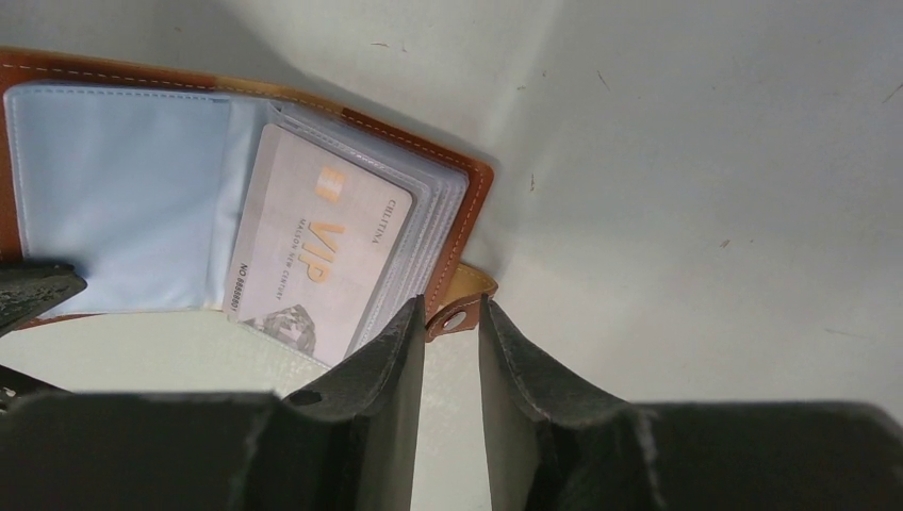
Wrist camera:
Input: Is the part of the card holder at (29, 66) lost if only the left half of the frame is kept?
Output: no
Input: To set a cup down as far from the card holder at (29, 66) as possible, which side of the image should it go on, left or right?
Output: right
Input: If I tell the robot to shift its gripper rightward in the camera frame, will that help it reach the whitish-grey credit card at (324, 215)?
Output: no
